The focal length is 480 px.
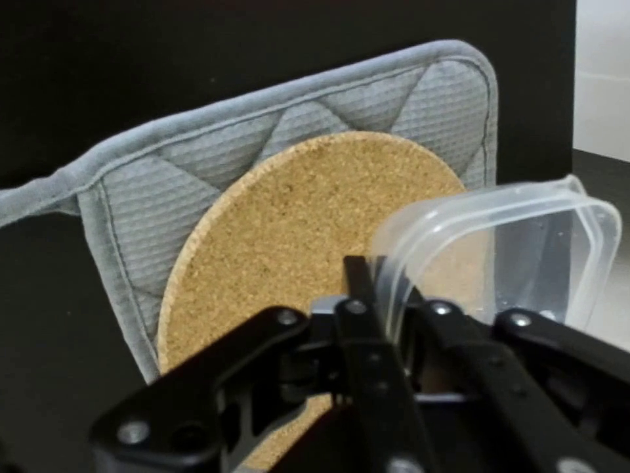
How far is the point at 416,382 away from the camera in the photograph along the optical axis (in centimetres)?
13.3

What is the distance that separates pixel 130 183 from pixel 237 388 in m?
0.11

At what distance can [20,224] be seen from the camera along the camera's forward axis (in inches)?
6.73

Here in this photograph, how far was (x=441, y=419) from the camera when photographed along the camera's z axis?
0.09 meters

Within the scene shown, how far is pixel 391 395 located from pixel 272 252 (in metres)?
0.13

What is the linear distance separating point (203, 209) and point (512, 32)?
0.18 m

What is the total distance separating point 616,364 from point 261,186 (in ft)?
0.43

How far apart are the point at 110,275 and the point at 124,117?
0.06 m

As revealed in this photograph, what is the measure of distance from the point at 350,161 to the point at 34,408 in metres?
0.17

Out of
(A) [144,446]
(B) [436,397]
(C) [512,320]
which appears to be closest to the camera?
(A) [144,446]

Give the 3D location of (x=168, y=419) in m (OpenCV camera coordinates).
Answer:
(-0.026, 0.033, 0.085)

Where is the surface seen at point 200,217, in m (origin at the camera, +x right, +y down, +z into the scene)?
(-0.048, -0.008, 0.197)

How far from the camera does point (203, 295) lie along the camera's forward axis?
199mm

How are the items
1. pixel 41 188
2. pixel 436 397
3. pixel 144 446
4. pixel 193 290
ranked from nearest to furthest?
pixel 144 446
pixel 436 397
pixel 41 188
pixel 193 290

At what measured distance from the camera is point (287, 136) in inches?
8.05

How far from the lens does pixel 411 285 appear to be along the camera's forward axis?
14.8 cm

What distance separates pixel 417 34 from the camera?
0.23 metres

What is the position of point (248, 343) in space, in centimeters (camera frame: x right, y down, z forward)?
(-1.5, 2.5, 11.0)

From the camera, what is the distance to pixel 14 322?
0.18 metres

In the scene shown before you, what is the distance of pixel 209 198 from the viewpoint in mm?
197

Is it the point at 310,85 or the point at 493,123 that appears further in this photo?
the point at 493,123

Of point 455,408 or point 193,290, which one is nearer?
point 455,408

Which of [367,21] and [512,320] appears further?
[367,21]
